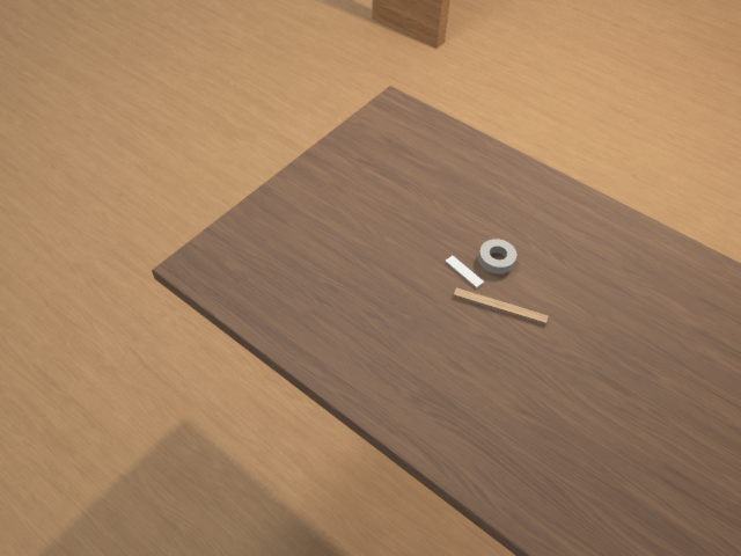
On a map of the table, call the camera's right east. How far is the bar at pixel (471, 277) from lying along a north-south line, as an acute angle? 42°.
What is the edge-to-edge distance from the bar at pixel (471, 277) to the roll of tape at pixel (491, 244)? 0.024 meters.
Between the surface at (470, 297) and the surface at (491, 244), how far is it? 0.117 meters.
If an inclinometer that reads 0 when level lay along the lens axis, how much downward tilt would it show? 53°.
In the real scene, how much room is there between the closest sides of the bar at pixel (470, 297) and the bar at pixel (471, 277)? 0.016 meters.
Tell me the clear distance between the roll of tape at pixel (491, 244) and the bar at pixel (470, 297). 0.060 meters.
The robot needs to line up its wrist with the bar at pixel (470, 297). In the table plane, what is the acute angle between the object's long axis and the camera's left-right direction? 20°.
